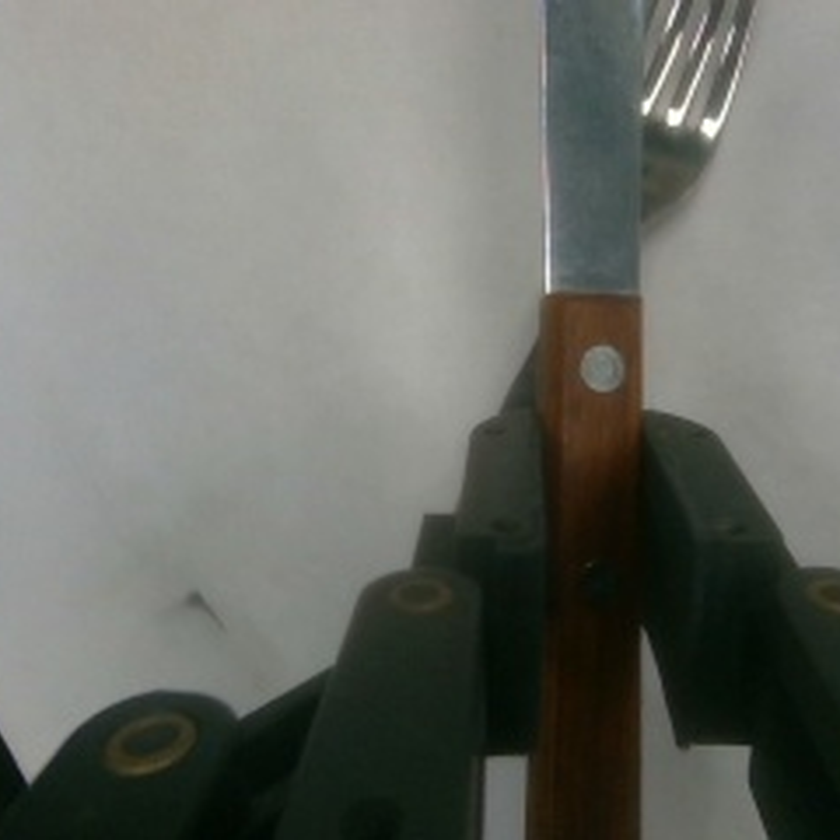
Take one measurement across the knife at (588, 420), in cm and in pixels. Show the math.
Actual size ≈ 1.1 cm
Opposite edges: (544, 420), (638, 420)
Apparent size = 638 - 544 = 94 px
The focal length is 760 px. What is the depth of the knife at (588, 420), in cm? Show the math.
Depth = focal length · actual size / apparent size = 760 · 1.1 / 94 = 8.9 cm
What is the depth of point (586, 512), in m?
0.091
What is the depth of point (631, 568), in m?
0.091
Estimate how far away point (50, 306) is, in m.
0.151
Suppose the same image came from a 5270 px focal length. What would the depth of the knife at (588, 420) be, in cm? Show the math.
Depth = focal length · actual size / apparent size = 5270 · 1.1 / 94 = 61.7 cm
